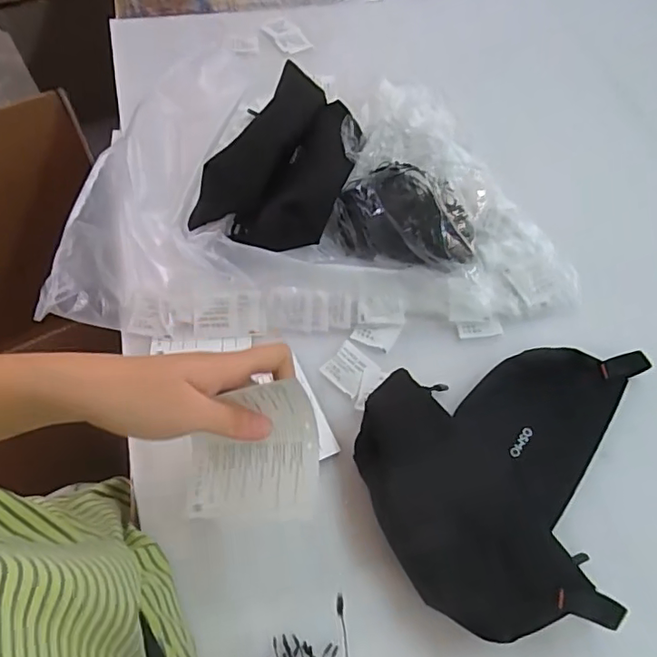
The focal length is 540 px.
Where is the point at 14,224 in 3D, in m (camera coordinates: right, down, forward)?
(-0.582, -0.192, 1.005)

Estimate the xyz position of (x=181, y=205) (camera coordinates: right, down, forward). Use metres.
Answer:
(-0.136, -0.113, 0.501)

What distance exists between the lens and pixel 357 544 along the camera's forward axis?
39.8cm

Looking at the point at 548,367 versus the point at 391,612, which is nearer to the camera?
the point at 391,612

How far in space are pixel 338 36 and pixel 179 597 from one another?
676 millimetres

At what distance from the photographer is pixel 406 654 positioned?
14.37 inches

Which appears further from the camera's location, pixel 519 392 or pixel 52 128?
pixel 52 128

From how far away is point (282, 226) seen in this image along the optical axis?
490 mm

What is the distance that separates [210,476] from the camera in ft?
1.141

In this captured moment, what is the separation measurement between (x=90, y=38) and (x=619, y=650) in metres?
1.843

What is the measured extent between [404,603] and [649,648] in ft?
0.535

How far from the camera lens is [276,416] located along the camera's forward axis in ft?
1.075

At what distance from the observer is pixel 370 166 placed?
51.6 centimetres

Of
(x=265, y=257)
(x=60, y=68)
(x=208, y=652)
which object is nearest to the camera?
(x=208, y=652)

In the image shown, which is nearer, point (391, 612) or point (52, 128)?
point (391, 612)

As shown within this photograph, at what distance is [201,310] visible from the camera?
19.10 inches

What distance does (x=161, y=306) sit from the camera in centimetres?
48.0

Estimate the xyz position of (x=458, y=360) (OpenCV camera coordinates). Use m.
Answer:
(0.113, 0.028, 0.474)

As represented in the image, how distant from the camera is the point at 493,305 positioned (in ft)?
1.591

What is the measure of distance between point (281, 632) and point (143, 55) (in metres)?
0.794

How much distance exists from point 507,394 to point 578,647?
0.583 ft

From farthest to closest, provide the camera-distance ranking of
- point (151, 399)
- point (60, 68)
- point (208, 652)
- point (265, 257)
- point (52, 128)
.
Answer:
point (60, 68) > point (52, 128) > point (265, 257) > point (208, 652) > point (151, 399)

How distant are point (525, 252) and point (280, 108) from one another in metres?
0.264
